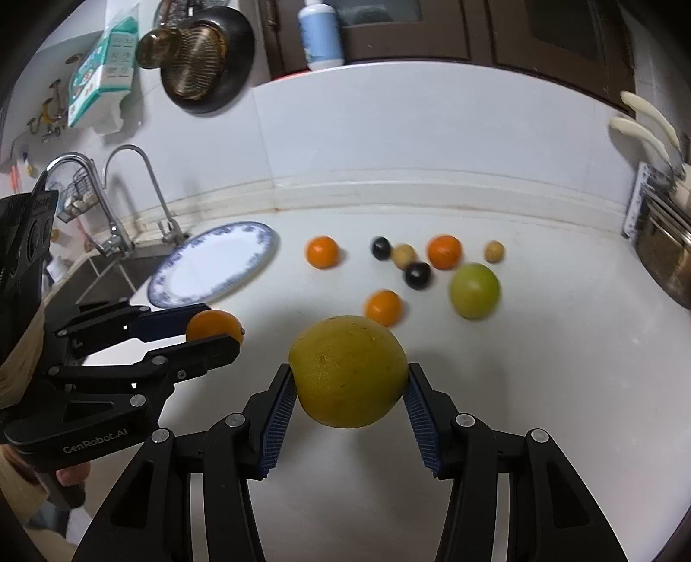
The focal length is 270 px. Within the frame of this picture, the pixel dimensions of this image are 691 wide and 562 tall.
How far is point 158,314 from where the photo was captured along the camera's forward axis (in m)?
0.14

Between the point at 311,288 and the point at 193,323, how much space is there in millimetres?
165

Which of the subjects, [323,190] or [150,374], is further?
[323,190]

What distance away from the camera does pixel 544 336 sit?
0.667ft

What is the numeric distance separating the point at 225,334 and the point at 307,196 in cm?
37.4

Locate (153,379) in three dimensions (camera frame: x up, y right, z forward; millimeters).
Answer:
(-39, -92, 96)

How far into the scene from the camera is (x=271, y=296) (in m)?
0.30

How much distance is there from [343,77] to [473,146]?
23.1 centimetres

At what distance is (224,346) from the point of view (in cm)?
14.1

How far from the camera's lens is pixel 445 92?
0.959 feet

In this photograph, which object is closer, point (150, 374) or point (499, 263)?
point (150, 374)

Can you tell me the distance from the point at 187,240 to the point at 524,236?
2.014 ft

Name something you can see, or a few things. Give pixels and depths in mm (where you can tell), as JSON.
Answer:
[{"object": "orange", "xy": [214, 324], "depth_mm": 145}, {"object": "bottle", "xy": [321, 34]}, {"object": "strainer", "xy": [194, 65]}, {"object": "plate", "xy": [164, 276], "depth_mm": 359}, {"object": "large yellow fruit", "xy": [347, 370], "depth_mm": 90}]

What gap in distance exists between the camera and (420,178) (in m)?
0.40

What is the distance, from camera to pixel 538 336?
0.20 m

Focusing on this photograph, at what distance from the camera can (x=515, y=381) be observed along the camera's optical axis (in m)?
0.18

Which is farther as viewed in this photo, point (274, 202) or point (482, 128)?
point (274, 202)

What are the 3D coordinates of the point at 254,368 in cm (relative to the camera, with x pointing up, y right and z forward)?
(-6.4, -8.6, 22.4)
